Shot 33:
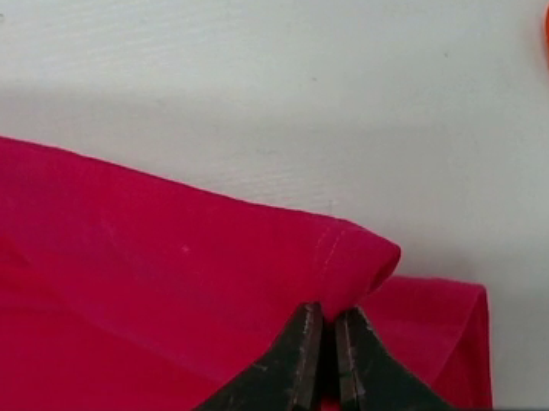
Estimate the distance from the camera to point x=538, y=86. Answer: 25.8 cm
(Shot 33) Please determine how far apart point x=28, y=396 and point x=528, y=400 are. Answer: 20.7 cm
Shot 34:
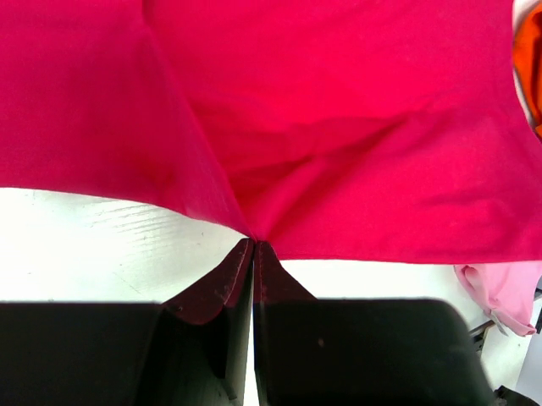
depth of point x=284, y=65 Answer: 23.5 cm
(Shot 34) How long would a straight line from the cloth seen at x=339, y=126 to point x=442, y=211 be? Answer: 15.9 cm
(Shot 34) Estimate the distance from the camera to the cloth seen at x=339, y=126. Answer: 27.3 cm
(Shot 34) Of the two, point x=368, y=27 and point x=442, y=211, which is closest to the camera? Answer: point x=368, y=27
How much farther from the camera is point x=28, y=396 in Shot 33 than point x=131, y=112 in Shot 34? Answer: 5.5 cm
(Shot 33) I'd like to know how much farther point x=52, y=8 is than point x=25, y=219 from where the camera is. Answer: 5.1 cm
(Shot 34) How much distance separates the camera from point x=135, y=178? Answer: 20.9 cm
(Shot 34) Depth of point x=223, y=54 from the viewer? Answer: 21.4 cm
